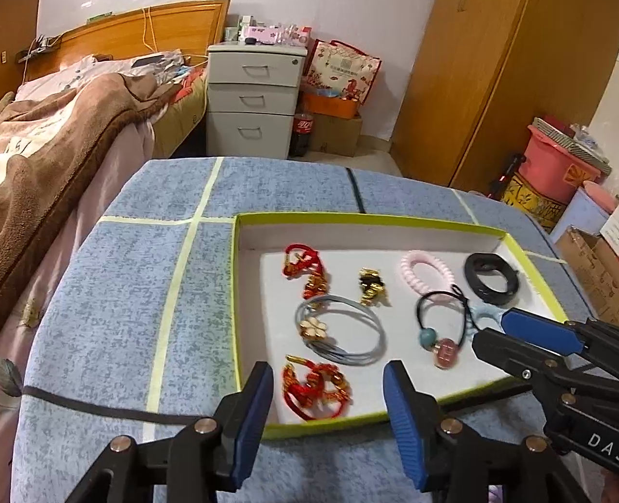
- I'd like to know the distance between pixel [118, 81] and the flower near [341, 332]. (in metres)
= 0.960
- How far off is the flower near [341, 332] from whoever took this picture? (in metres)
= 0.189
- How much depth separates pixel [379, 289] from pixel [551, 156]? (in metres)
= 0.537
- Calculate the distance from pixel [379, 289] to pixel [97, 195]. (in metres)
= 0.541
- Distance of pixel [118, 81] from the lens? (in metres)
= 0.655
- Hey, which is nearer the camera, pixel [553, 357] or pixel [183, 145]?
= pixel [553, 357]
